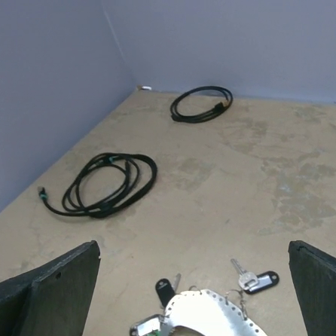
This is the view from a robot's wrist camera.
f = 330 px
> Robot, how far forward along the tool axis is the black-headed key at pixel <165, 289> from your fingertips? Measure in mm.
around 123 mm
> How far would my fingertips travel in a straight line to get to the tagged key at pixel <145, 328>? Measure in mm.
around 319 mm
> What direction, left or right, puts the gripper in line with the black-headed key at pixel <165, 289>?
left
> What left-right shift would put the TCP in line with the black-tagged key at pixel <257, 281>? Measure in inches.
3.1 in to the right
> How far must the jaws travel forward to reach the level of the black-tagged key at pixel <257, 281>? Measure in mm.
around 118 mm
